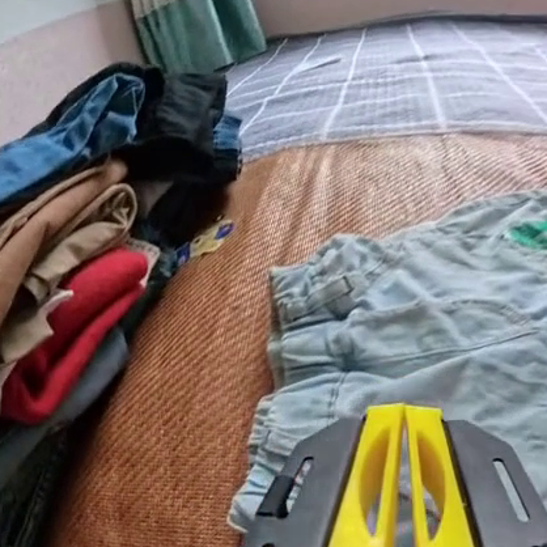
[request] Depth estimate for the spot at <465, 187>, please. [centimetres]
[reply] 117.4
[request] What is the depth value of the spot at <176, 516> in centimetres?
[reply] 70.5
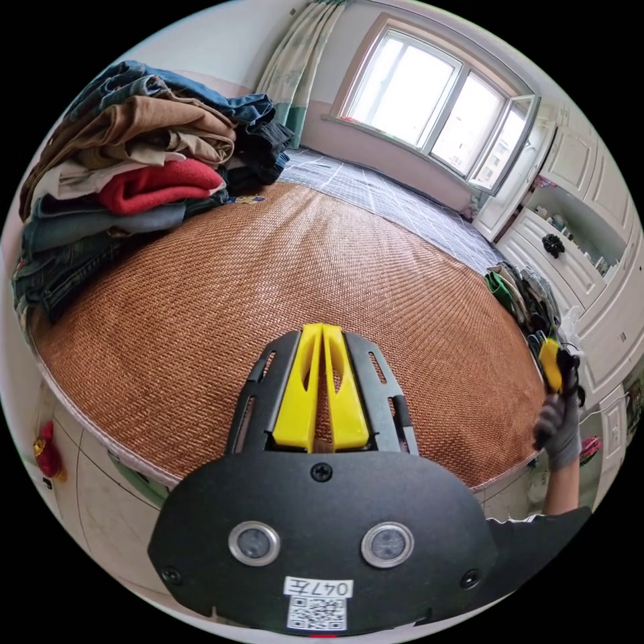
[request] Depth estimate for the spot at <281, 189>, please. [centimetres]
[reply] 126.4
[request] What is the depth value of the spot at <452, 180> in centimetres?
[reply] 373.3
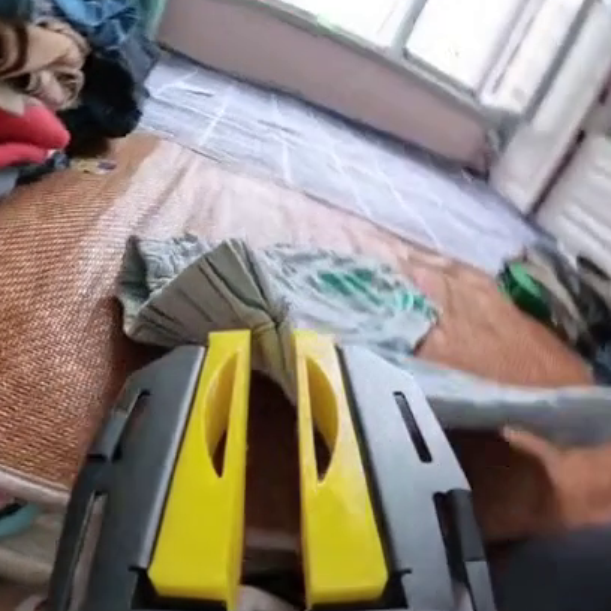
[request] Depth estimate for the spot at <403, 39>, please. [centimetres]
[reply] 576.7
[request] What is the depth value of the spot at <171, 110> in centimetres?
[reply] 302.6
